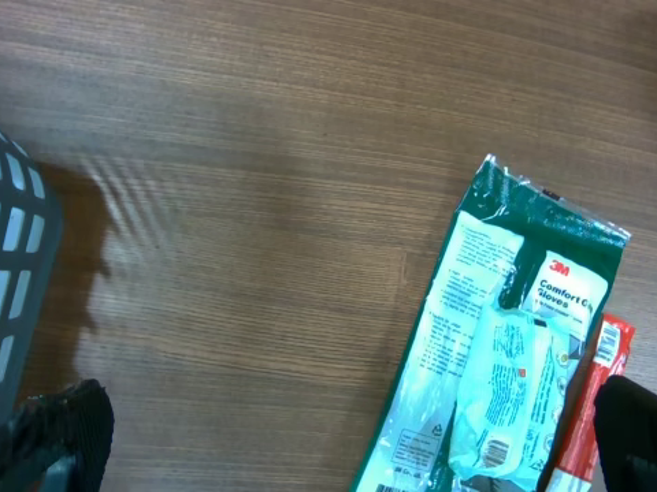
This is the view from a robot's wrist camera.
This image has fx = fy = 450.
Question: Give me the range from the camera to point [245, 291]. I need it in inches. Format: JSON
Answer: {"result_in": 12.3}

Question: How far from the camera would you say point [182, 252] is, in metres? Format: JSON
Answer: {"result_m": 0.312}

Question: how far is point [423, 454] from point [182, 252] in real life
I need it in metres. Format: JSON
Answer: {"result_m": 0.212}

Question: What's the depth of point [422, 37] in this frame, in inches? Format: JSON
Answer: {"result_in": 13.3}

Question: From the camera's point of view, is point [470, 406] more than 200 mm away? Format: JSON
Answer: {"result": true}

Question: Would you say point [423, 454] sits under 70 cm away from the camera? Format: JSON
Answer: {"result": true}

